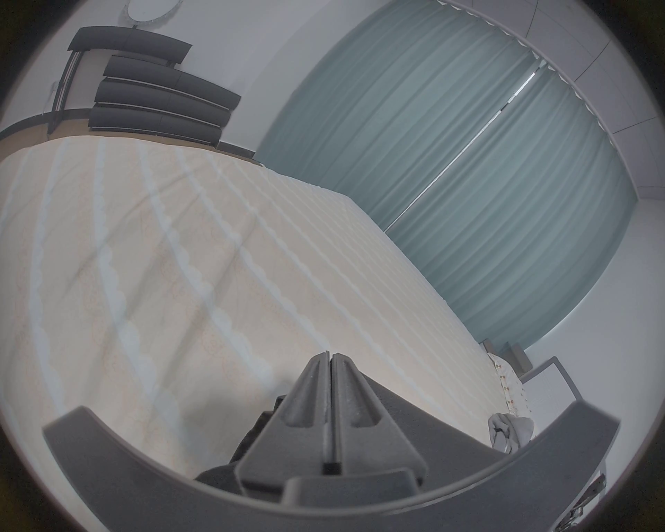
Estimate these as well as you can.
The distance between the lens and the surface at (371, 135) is 1229 mm.
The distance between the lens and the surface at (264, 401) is 120 mm.
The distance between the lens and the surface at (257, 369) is 136 mm.
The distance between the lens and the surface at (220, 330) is 137 mm.
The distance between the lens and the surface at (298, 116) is 1435 mm.
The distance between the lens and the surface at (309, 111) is 1378 mm.
